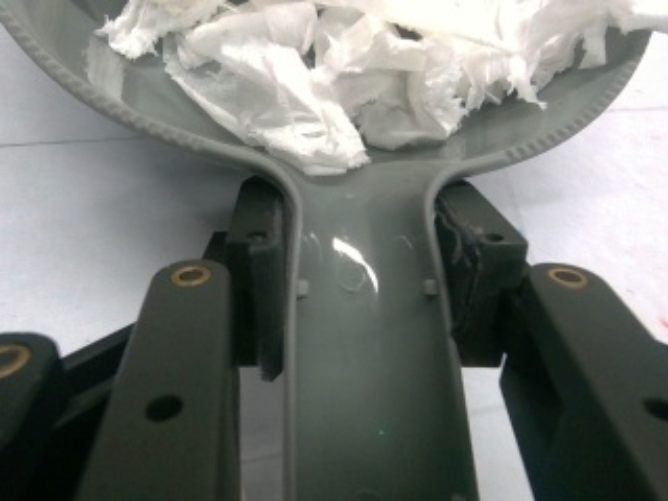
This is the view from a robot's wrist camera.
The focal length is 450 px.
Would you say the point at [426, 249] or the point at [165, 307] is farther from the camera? Comparing the point at [426, 249] with the point at [165, 307], the object at greater depth is the point at [426, 249].
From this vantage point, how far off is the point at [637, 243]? The point at [637, 243] sits 14.5 cm from the camera.
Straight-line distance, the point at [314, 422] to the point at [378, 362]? A straight line from the point at [314, 422] to the point at [378, 362] would be 1.5 cm long.
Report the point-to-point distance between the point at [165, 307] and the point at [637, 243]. Between the point at [165, 307] and the point at [637, 243], the distance is 14.6 cm.
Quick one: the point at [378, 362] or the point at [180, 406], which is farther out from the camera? Between the point at [180, 406] and the point at [378, 362], the more distant from the lens is the point at [378, 362].
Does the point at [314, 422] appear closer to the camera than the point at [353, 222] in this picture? Yes.
